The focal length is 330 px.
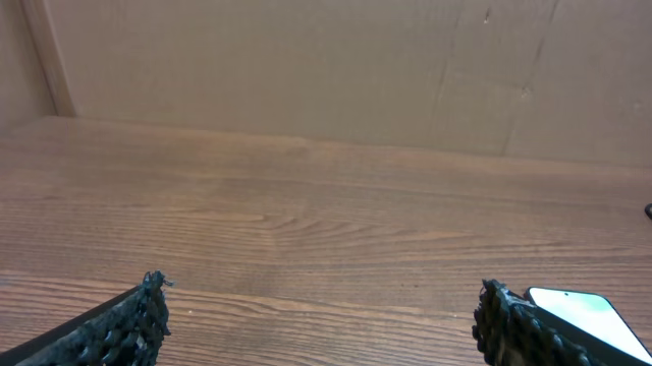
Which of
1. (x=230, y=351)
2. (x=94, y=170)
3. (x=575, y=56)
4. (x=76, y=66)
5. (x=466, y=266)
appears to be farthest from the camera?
(x=76, y=66)

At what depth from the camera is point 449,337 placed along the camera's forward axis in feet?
0.915

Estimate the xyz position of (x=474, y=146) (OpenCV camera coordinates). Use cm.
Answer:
(27.5, -6.9, 61.7)

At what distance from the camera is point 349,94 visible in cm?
58.2

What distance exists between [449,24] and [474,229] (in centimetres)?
33.0

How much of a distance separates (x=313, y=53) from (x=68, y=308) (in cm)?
47.0

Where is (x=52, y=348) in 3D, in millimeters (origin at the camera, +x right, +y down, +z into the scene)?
(-49, 29, 59)

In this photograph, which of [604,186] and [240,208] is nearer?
[240,208]

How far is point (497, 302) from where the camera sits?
0.289 ft

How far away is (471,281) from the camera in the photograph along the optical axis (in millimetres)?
337

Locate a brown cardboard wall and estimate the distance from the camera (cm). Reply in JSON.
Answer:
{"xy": [306, 61], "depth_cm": 56.1}

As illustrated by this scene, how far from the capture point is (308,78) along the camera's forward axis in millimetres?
573

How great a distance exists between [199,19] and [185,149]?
8.45 inches

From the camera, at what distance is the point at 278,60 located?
56.2cm

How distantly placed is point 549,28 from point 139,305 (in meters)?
0.654

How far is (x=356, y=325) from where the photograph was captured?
28.3 centimetres

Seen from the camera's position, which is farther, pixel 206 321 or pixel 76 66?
pixel 76 66

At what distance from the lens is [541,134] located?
1.963ft
